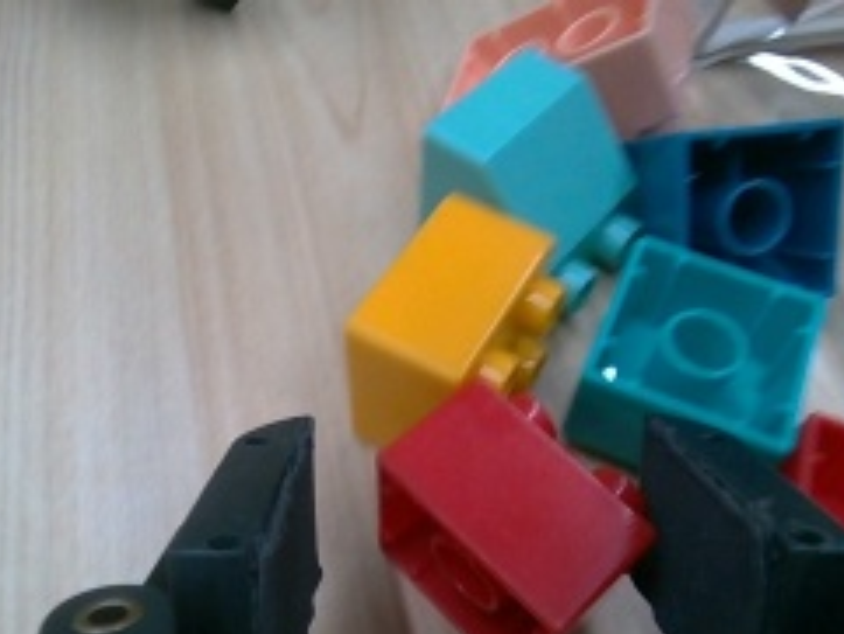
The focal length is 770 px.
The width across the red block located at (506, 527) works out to 2.6 cm.
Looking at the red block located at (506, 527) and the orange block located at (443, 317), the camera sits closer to the red block.
